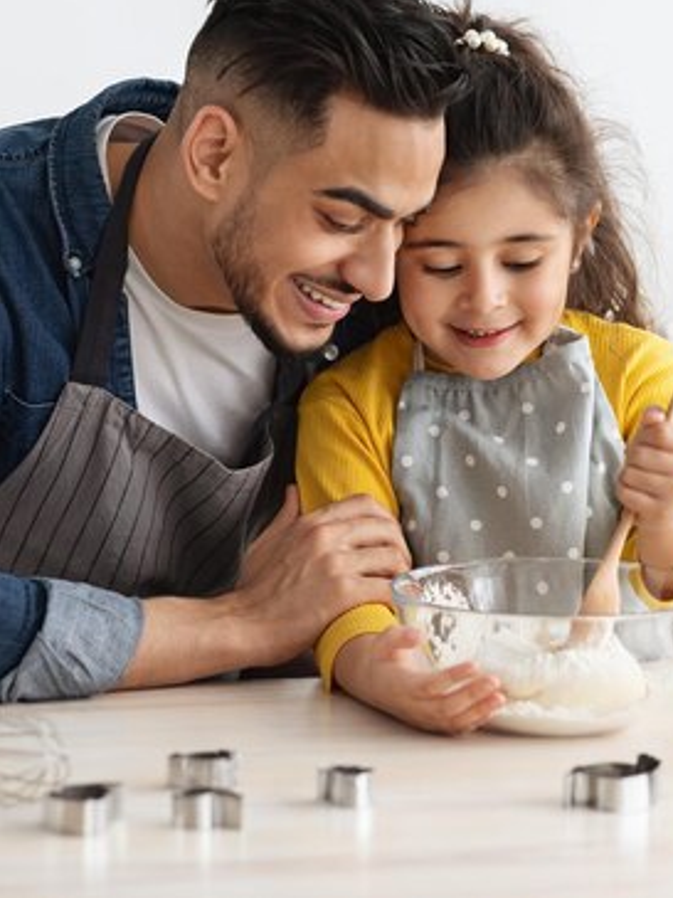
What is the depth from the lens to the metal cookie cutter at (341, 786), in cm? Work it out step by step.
Edge pixels: (318, 786), (370, 786)
Actual span across the view ≈ 3.0 cm
Span in the image = 370 - 318 = 52 px
Focal length ≈ 3510 px
Distance from the camera = focal length · actual span / span in the image = 3510 · 3.0 / 52 = 202.5 cm
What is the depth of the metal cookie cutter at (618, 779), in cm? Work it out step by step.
Edge pixels: (565, 795), (656, 779)
Actual span across the view ≈ 5.3 cm
Span in the image = √((656 - 565)² + (795 - 779)²) = 92 px
Distance from the camera = focal length · actual span / span in the image = 3510 · 5.3 / 92 = 202.2 cm
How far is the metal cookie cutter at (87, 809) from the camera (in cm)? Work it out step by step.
Edge pixels: (42, 808), (121, 808)
Actual span across the view ≈ 4.3 cm
Span in the image = 121 - 42 = 79 px
Distance from the camera = focal length · actual span / span in the image = 3510 · 4.3 / 79 = 191.1 cm
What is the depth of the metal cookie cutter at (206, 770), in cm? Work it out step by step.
Edge pixels: (167, 771), (236, 767)
Actual span across the view ≈ 4.0 cm
Span in the image = √((236 - 167)² + (771 - 767)²) = 69 px
Distance from the camera = focal length · actual span / span in the image = 3510 · 4.0 / 69 = 203.5 cm
